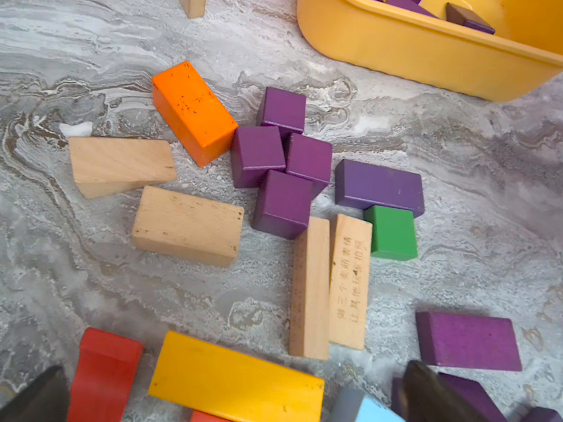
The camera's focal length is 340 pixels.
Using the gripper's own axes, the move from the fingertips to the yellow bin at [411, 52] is 13.8 cm right, 5.6 cm up and 22.0 cm forward.
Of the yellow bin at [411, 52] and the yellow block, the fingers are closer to the yellow block.
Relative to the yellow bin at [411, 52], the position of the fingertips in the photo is lower.
